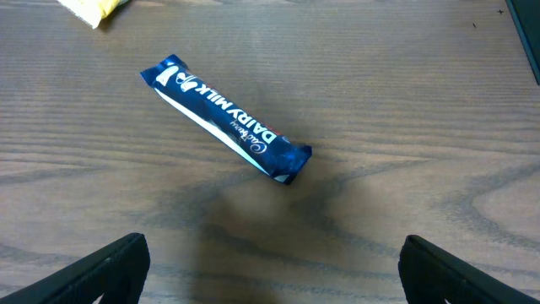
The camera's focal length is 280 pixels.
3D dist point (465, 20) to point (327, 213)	24.9 cm
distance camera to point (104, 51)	25.6 cm
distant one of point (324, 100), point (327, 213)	point (324, 100)
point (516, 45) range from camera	26.1 cm
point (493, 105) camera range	23.4 cm
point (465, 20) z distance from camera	27.5 cm
